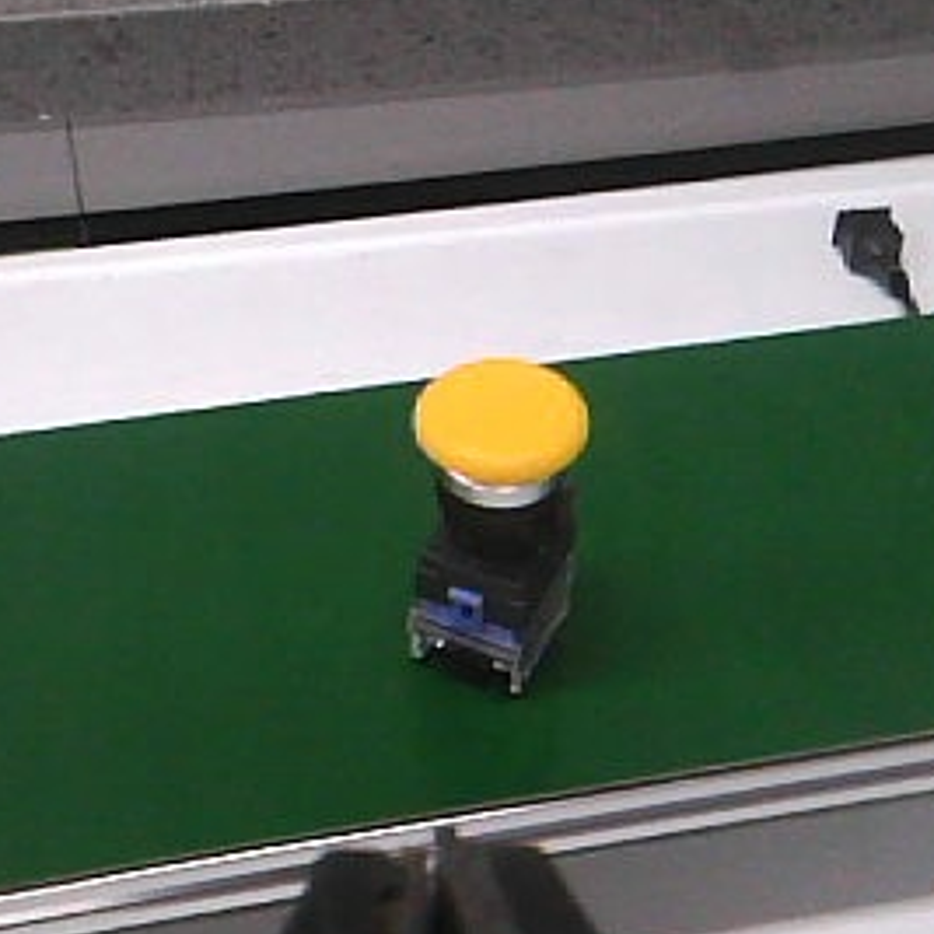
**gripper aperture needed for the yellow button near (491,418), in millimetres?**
36

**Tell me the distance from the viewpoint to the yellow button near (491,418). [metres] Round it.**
0.36

